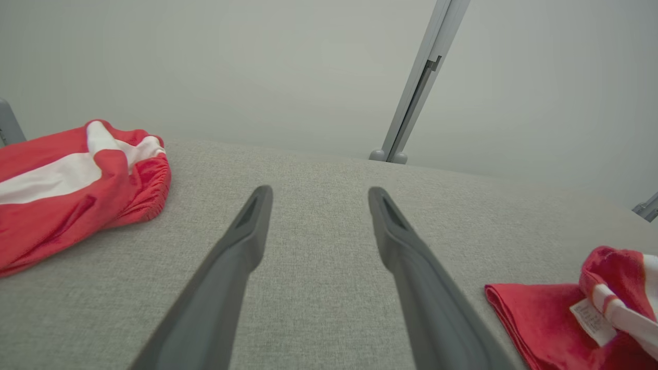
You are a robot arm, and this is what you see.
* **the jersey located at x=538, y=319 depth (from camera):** 20.4 cm
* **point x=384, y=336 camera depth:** 18.6 cm
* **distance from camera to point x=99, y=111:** 60.0 cm
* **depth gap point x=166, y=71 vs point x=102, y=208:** 37.2 cm
